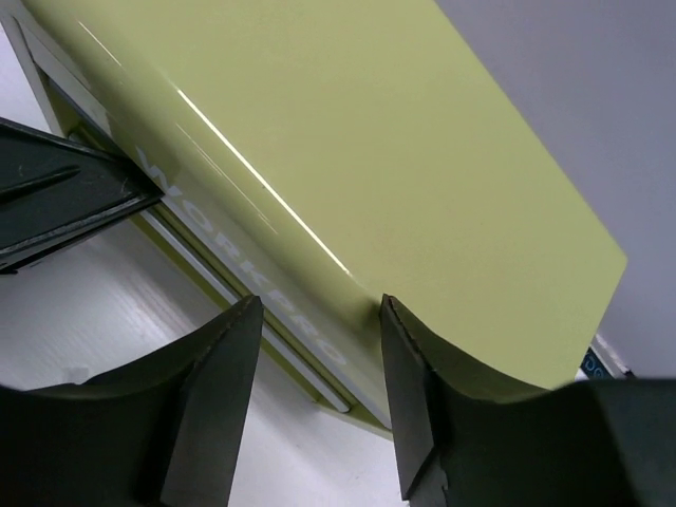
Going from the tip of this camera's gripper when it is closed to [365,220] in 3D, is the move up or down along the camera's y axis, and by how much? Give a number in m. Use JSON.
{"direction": "up", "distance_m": 0.032}

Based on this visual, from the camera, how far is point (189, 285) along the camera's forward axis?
0.32 meters

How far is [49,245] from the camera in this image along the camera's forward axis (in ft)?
0.55

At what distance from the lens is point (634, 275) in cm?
44.1

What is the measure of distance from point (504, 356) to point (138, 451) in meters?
0.15

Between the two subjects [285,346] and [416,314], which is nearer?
[416,314]

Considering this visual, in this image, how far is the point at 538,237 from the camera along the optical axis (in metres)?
0.19

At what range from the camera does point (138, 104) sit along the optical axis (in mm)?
138

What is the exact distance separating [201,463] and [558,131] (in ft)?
1.39

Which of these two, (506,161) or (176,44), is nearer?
(176,44)

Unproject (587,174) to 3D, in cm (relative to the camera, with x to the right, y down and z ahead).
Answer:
(24.5, -8.3, 40.2)

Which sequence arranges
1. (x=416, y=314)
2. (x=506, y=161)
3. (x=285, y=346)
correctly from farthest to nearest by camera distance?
1. (x=285, y=346)
2. (x=506, y=161)
3. (x=416, y=314)

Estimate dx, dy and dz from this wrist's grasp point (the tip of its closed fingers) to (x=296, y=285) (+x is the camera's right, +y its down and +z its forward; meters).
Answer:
(-0.010, -0.007, 0.007)

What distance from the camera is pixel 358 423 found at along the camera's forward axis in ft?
0.90

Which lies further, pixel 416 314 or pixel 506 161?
pixel 506 161

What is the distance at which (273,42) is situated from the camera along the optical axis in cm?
15.3

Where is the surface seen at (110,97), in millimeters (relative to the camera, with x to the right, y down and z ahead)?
(-80, -57, 143)

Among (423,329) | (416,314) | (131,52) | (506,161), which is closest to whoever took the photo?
(423,329)

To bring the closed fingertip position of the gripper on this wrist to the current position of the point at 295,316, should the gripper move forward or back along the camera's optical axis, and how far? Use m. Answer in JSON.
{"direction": "forward", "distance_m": 0.038}

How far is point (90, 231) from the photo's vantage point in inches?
7.06

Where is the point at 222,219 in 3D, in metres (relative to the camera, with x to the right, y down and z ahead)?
(-0.045, -0.016, 0.159)

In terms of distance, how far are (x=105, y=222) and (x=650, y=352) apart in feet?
1.94

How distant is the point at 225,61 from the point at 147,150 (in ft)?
0.15

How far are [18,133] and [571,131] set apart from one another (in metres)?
0.42

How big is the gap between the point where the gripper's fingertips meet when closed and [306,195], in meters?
0.04

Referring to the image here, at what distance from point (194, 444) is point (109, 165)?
142 millimetres

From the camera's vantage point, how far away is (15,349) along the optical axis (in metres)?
0.27
